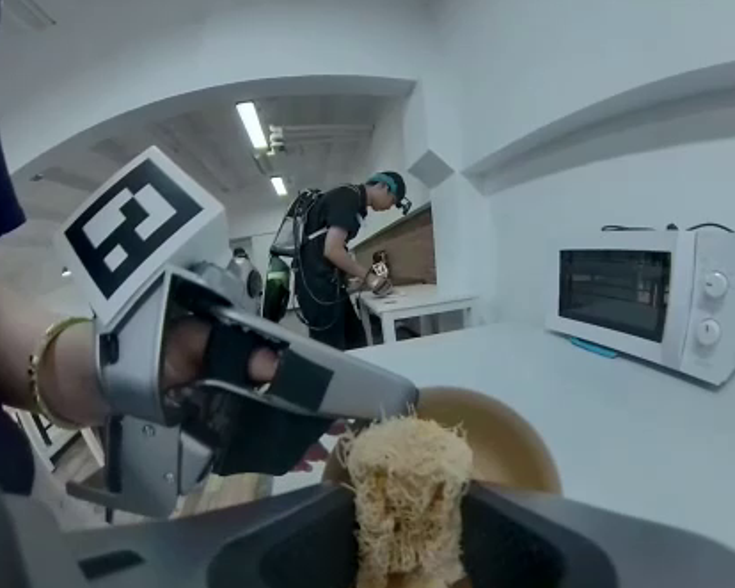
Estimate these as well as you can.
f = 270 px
Say which is nearer to the lens: the spot at pixel 567,134 or the spot at pixel 286,418.
=> The spot at pixel 286,418.
What's the distance from my viewpoint to the scrubber at pixel 405,455? I need it in metres.
=> Roughly 0.090 m.
What distance separates the spot at pixel 515,146 from the camera? I need it in metres.
=> Roughly 1.122 m.
At what distance from the camera does the spot at pixel 648,272 appear? I need it in metres.
=> Roughly 0.328 m.
Could you work out the distance between the scrubber at pixel 405,455 and the spot at pixel 634,190? I need it in metres.
=> Roughly 1.146 m.
